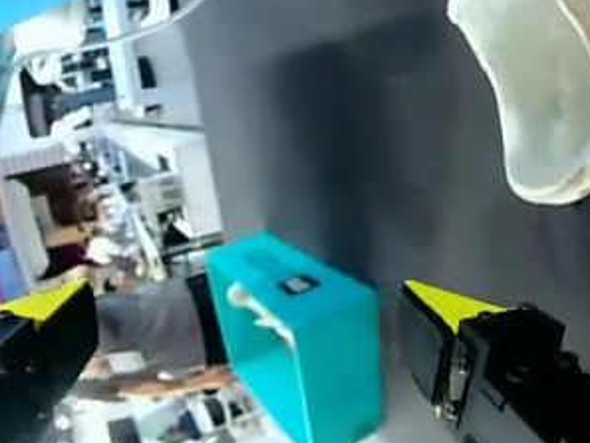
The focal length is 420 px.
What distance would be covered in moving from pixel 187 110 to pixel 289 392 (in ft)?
10.478

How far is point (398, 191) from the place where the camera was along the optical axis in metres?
0.486

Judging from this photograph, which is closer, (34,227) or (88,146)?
(88,146)

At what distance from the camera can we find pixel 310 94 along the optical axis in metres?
0.579

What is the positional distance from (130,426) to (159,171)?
4907 mm

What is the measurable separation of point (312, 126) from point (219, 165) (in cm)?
47.7

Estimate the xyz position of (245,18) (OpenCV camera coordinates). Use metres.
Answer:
(-0.084, -0.354, 0.675)

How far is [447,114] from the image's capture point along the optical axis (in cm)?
38.4

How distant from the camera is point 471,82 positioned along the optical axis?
1.129ft

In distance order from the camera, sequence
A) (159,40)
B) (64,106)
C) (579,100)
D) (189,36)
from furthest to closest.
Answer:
(64,106), (159,40), (189,36), (579,100)

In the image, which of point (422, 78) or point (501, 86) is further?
point (422, 78)

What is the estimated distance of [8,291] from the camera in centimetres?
572.6

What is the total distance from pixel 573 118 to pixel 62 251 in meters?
7.126

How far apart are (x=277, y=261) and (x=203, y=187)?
6.914 feet

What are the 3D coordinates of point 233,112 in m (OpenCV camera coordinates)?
(-0.128, -0.227, 0.849)

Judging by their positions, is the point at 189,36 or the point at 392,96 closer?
the point at 392,96

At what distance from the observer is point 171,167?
281.2 cm

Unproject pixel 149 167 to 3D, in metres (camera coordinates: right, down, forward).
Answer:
(-1.274, -0.448, 3.531)

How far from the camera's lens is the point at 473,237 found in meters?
0.405

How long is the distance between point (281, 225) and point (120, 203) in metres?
3.846

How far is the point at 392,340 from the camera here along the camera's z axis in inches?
23.16

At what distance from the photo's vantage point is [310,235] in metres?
0.714

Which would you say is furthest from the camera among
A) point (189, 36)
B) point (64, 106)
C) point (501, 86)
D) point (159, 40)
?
point (64, 106)
